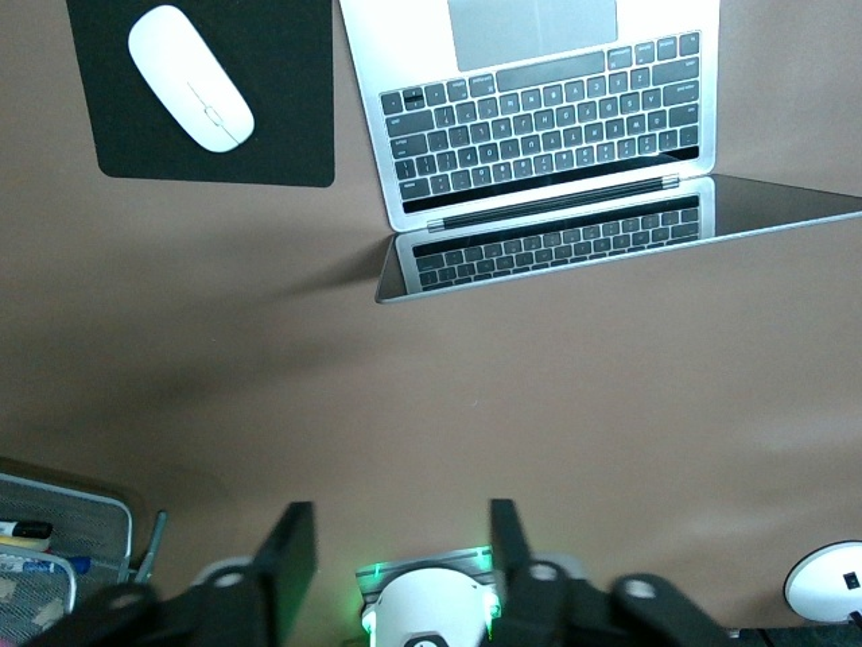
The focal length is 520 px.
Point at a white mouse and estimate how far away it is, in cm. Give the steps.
Location: (175, 61)
Edges: (161, 100), (217, 61)
Size in the image = √((217 - 161)² + (100 - 61)²) = 68 px
Real size ≈ 5.6 cm
Depth = focal length · real size / size in the image = 520 · 5.6 / 68 = 42.8 cm
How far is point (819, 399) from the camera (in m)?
0.586
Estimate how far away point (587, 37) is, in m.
0.427
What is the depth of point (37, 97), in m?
0.433
